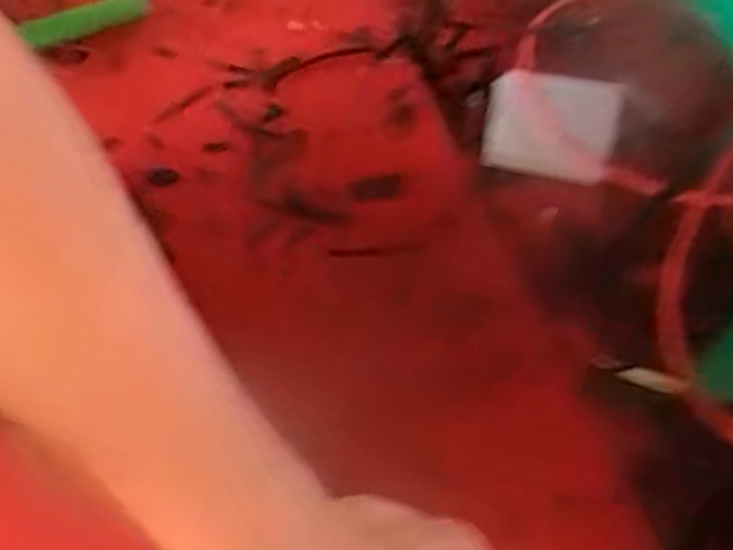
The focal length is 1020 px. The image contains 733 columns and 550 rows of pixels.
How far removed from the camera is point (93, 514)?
94.5 cm

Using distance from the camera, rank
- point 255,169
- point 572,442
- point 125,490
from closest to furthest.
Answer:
point 125,490 → point 572,442 → point 255,169

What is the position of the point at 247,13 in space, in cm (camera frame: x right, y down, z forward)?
(-13.2, -29.1, 112.1)

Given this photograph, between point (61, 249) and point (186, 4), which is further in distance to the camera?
point (186, 4)

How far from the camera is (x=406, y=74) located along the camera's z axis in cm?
111.6

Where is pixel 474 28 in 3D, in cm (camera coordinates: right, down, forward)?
(12.0, -27.3, 113.3)

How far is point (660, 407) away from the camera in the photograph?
0.990 meters

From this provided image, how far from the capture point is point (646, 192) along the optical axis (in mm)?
1045

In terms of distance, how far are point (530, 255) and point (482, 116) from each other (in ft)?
0.543

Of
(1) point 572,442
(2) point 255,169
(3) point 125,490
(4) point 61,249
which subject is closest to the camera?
(4) point 61,249

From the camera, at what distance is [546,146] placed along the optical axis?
107.1 cm

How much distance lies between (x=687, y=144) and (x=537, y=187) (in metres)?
0.157

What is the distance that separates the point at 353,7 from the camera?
3.689 feet

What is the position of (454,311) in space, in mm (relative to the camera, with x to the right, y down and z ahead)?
(88, 36, 1029)

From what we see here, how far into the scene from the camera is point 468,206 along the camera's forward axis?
1054mm

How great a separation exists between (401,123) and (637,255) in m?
0.279

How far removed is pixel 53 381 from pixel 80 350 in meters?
0.013

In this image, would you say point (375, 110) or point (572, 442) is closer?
point (572, 442)

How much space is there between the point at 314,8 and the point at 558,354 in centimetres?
46.1

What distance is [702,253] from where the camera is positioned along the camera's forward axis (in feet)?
3.349

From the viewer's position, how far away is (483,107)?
1.100m

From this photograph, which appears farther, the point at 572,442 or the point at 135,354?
the point at 572,442

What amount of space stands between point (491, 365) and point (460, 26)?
1.257 feet
